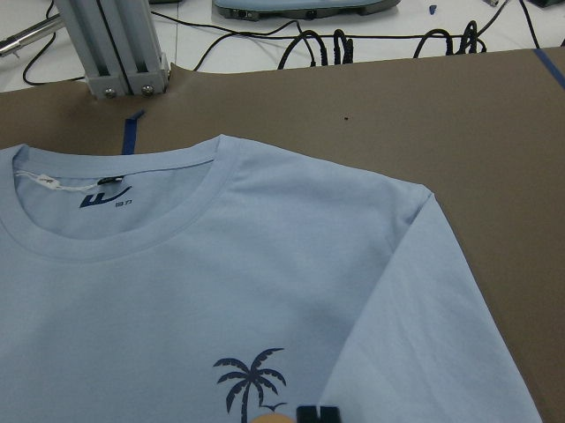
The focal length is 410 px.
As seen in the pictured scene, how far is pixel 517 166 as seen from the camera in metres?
0.32

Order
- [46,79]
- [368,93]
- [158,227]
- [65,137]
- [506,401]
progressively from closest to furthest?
[506,401] < [158,227] < [65,137] < [368,93] < [46,79]

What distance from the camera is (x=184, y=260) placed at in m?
0.27

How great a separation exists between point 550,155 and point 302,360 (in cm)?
26.4

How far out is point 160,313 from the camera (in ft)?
0.82

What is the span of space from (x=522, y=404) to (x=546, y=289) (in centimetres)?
7.9

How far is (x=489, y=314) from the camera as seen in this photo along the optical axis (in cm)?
25.1

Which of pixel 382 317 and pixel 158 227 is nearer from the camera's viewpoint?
pixel 382 317

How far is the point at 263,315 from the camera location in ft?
0.82

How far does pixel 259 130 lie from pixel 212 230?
0.350 feet

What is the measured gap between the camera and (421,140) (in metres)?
0.34

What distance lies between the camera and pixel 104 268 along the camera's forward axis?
0.27m

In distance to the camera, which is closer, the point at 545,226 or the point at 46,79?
the point at 545,226

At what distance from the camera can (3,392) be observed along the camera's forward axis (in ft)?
0.73

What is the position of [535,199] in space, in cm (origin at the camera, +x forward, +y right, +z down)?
(30.5, 18.8, -0.8)

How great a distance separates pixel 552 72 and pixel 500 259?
23.8 cm

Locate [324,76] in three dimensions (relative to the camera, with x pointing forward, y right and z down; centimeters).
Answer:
(39.4, 3.9, -12.9)

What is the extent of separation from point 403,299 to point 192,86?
0.875ft

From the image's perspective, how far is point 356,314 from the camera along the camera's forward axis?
0.25 metres

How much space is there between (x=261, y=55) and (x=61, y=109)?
31.8cm

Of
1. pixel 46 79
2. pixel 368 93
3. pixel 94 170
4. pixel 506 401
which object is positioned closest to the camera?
pixel 506 401

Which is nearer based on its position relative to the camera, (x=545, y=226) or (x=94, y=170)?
(x=545, y=226)

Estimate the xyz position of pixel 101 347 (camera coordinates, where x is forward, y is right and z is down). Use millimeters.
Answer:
(237, -106, 80)
